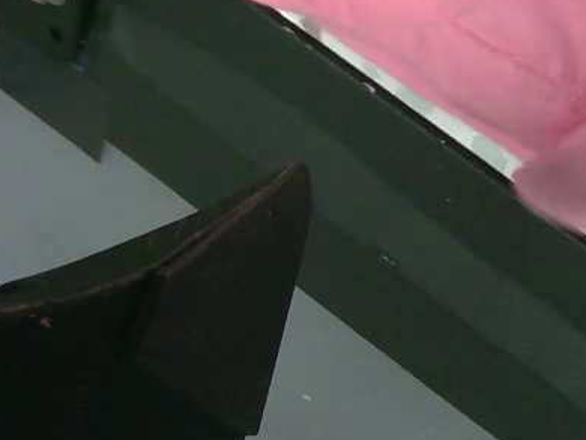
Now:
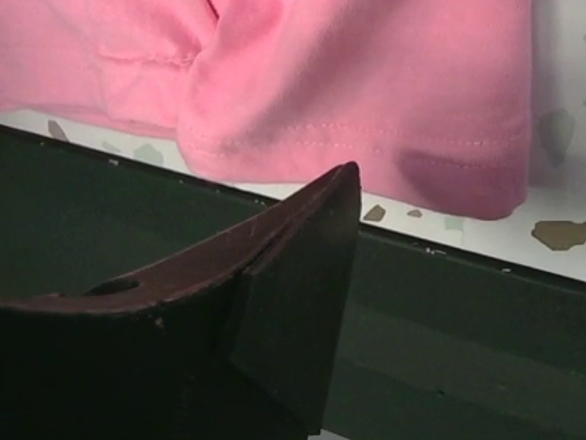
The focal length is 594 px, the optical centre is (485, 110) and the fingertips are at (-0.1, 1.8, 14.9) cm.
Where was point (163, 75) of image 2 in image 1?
[536, 87]
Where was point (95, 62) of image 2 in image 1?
[442, 23]
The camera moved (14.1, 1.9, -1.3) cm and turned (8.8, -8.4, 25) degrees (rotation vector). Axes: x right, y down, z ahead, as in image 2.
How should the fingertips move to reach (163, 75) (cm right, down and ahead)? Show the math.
Match in image 1: (536, 87)
Lens distortion: small
Without the rotation = (536, 87) rotated by (-8.8, 8.4, -25) degrees = (628, 137)
Disparity in x = 628 - 163 = 465 px
Pixels from centre = 628 - 485 = 143 px
Depth = (focal length × move right - pixels from centre × move ahead) / disparity = (594 × 14.1 - 143 × (-1.3)) / 465 = (8375.4 - (-185.9)) / 465 = 8561.3 / 465 = 18.4 cm
Right of the camera = (x - centre x) × depth / focal length = (163 - 485) × 18.4 / 594 = -10.0 cm
Down from the camera = (y - centre y) × depth / focal length = (75 - 110) × 18.4 / 594 = -1.1 cm
From the fingertips = (right, down, depth) - fingertips = (-10.0, -1.1, 18.4) - (-0.1, 1.8, 14.9) = (-9.9, -2.9, 3.5) cm
Between the fingers? no
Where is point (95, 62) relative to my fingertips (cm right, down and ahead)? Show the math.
Match in image 1: (442, 23)
Lens distortion: small
Without the rotation = (442, 23) rotated by (-8.8, 8.4, -25) degrees = (514, 120)
Disparity in x = 514 - 95 = 419 px
Pixels from centre = 514 - 485 = 29 px
Depth = (focal length × move right - pixels from centre × move ahead) / disparity = (594 × 14.1 - 29 × (-1.3)) / 419 = (8375.4 - (-37.7)) / 419 = 8413.1 / 419 = 20.1 cm
Right of the camera ≈ -13.4 cm
Down from the camera ≈ -1.6 cm
From the fingertips = (right, down, depth) - fingertips = (-13.4, -1.6, 20.1) - (-0.1, 1.8, 14.9) = (-13.3, -3.4, 5.2) cm
Between the fingers? no
